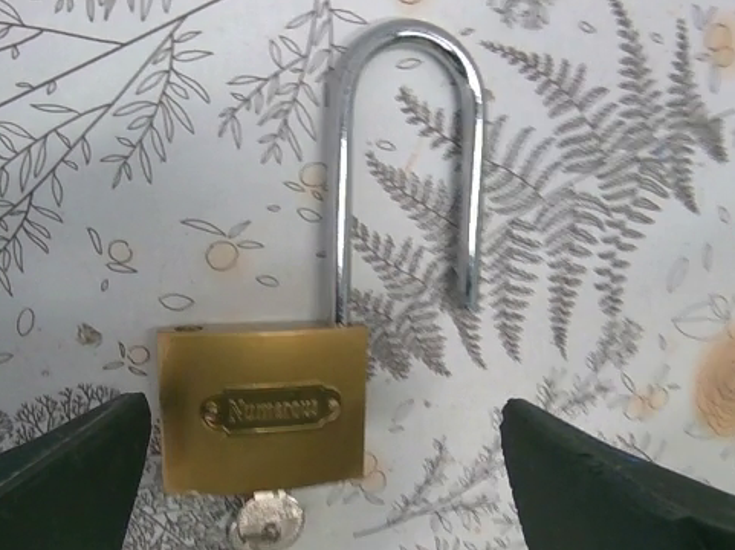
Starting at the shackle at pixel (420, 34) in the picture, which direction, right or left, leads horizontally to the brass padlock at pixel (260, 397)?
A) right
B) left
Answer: B
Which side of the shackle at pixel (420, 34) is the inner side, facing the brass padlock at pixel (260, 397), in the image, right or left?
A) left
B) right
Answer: A
